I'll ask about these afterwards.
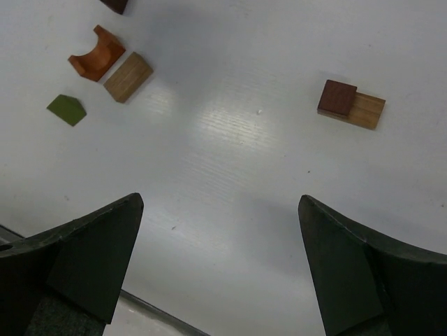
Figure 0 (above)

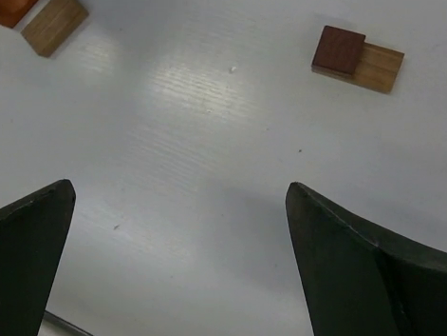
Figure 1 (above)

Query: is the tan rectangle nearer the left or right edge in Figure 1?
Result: left
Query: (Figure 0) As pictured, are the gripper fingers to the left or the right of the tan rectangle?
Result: right
